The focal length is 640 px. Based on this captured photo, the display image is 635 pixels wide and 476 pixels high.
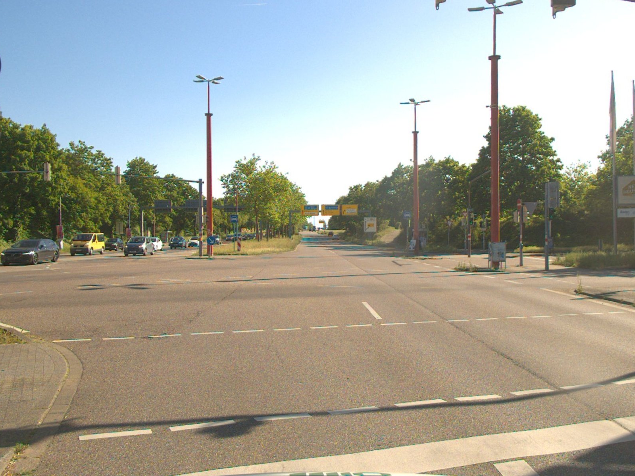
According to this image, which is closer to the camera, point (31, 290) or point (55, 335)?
point (55, 335)

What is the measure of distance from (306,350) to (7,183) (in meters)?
59.6

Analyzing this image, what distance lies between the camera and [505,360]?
8.36 m

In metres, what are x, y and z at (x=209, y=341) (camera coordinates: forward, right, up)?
(9.56, -1.62, -1.47)

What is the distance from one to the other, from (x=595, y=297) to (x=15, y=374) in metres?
14.5

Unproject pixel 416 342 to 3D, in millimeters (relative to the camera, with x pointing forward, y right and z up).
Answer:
(9596, 1481, -1492)

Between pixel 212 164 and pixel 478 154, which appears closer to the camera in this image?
pixel 212 164

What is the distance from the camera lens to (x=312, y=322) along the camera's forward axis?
11.8 meters

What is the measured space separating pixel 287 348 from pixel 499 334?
12.4 ft

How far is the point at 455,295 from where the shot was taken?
17168 millimetres

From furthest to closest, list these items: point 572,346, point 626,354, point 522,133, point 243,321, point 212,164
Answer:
1. point 522,133
2. point 212,164
3. point 243,321
4. point 572,346
5. point 626,354

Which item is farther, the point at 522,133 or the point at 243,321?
the point at 522,133

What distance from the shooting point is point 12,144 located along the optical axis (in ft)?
207

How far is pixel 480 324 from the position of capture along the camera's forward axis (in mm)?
11708

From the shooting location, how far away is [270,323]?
11.7 metres

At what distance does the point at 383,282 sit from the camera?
21.8 metres

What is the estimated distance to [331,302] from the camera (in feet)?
50.0

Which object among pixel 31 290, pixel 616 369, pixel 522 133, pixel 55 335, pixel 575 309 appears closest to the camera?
pixel 616 369

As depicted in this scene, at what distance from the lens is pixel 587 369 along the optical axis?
7749mm

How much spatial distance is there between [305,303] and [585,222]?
196 feet

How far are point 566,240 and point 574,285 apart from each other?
4836 cm

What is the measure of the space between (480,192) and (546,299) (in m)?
53.7

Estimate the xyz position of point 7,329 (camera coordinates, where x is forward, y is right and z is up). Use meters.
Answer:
(9.68, -4.72, -1.32)
